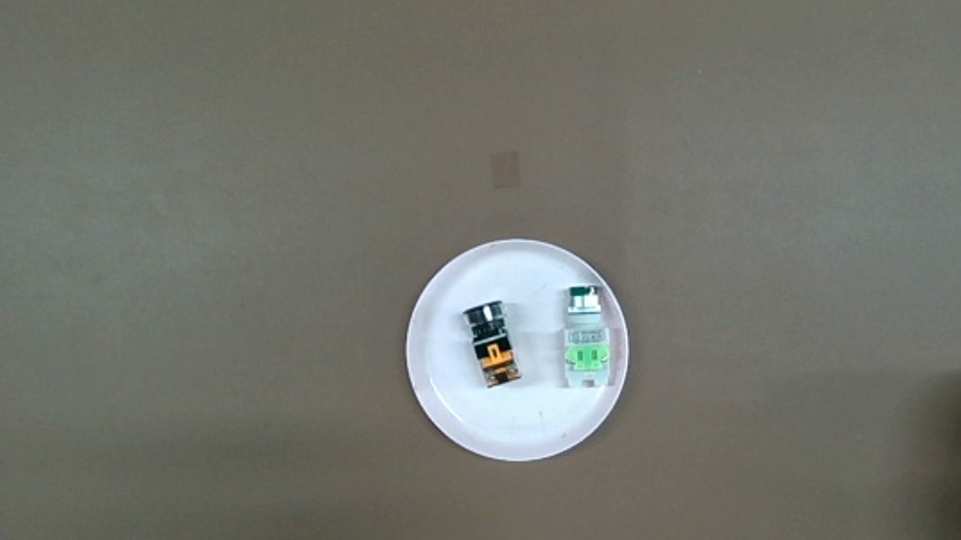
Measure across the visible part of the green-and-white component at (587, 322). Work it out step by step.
Actual size ≈ 8.3 cm
Edges: (587, 286), (587, 386)
Apparent size = 386 − 286 = 100 px
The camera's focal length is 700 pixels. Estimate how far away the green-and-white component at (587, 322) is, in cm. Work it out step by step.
Distance = focal length × actual size / apparent size = 700 × 8.3 / 100 = 58.1 cm
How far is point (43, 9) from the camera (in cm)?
58.2
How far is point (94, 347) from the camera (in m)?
0.599
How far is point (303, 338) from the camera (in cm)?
59.8
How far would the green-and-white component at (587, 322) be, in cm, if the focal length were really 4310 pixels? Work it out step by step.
Distance = focal length × actual size / apparent size = 4310 × 8.3 / 100 = 357.7 cm
